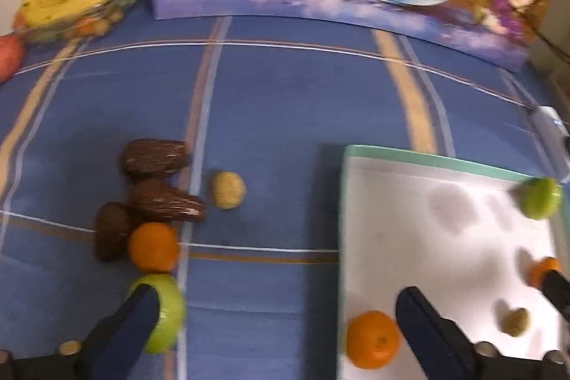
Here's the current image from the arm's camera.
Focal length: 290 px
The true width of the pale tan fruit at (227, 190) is 1 inch.
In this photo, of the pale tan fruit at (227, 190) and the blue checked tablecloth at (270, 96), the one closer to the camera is the pale tan fruit.
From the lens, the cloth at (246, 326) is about 7 inches away.
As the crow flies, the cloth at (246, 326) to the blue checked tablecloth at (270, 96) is 8 inches.
